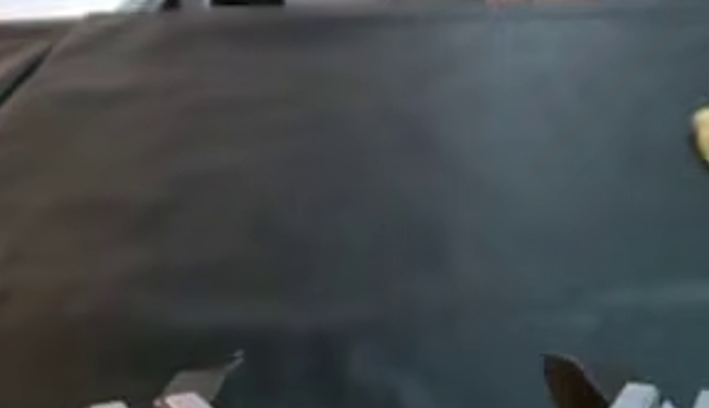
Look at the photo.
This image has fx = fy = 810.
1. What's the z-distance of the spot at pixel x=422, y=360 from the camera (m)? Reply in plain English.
The depth of the spot at pixel x=422, y=360 is 0.329 meters.
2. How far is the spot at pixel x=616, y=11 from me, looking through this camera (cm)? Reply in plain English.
The spot at pixel x=616, y=11 sits 69.1 centimeters from the camera.
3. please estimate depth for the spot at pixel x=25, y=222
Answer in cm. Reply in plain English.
Relative to the camera, the spot at pixel x=25, y=222 sits at a depth of 43.4 centimeters.
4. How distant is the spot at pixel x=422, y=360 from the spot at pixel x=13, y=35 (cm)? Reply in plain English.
Straight-line distance, the spot at pixel x=13, y=35 to the spot at pixel x=422, y=360: 54.2 centimeters.
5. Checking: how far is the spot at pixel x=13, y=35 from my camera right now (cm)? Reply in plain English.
The distance from the camera to the spot at pixel x=13, y=35 is 70.7 centimeters.
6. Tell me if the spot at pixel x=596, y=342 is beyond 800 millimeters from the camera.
No.
